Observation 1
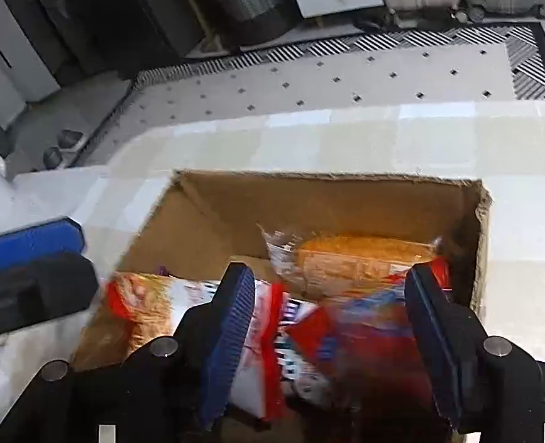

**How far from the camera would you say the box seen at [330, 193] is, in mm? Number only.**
202

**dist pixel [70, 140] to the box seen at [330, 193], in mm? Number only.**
2102

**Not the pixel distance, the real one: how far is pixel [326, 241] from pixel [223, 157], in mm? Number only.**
240

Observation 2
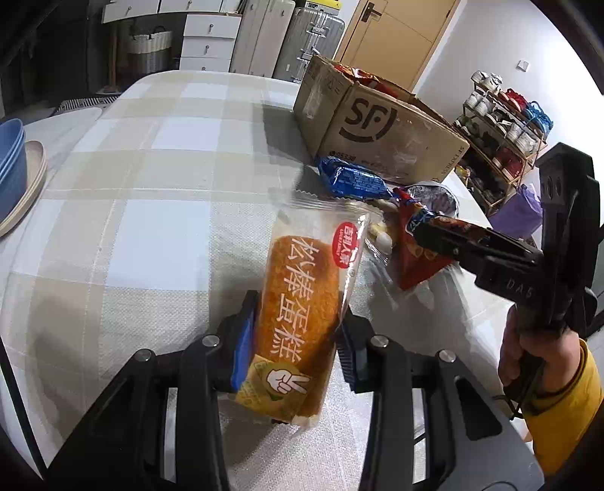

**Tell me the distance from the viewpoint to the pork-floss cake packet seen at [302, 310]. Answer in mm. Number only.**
94

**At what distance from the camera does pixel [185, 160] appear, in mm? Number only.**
198

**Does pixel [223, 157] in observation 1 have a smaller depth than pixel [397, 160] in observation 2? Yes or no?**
No

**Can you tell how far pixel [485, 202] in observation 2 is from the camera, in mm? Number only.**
1340

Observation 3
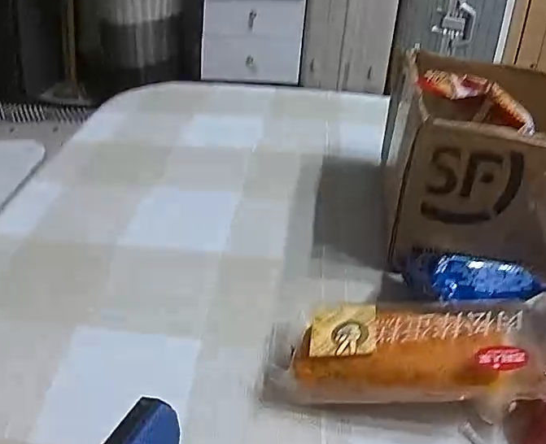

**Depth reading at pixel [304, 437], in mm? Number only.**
225

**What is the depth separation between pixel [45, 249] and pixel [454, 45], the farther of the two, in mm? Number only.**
1277

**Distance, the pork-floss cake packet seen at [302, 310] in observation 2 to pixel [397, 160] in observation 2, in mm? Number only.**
234

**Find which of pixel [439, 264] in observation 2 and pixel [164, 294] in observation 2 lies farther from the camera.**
pixel [439, 264] in observation 2

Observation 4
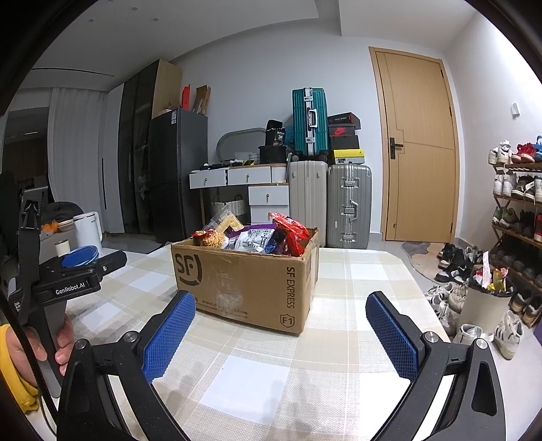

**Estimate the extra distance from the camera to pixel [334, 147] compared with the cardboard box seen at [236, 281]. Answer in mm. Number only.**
1425

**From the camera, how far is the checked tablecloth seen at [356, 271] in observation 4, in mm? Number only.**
423

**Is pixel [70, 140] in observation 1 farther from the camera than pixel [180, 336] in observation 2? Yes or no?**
Yes

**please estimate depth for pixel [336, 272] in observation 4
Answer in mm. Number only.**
425

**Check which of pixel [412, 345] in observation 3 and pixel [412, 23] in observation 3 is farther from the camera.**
pixel [412, 23] in observation 3

